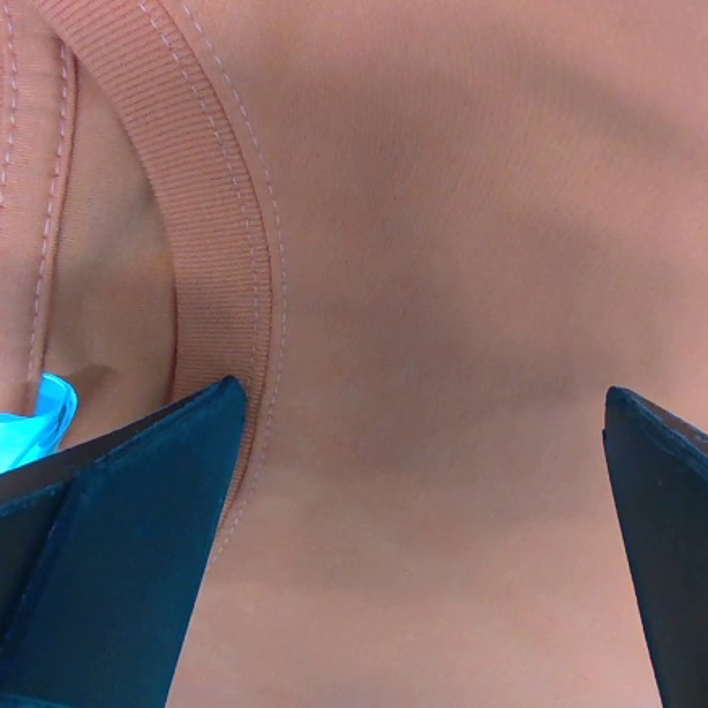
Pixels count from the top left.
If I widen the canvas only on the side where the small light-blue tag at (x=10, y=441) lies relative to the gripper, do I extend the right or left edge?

left

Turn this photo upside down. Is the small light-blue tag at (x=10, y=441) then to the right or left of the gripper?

right

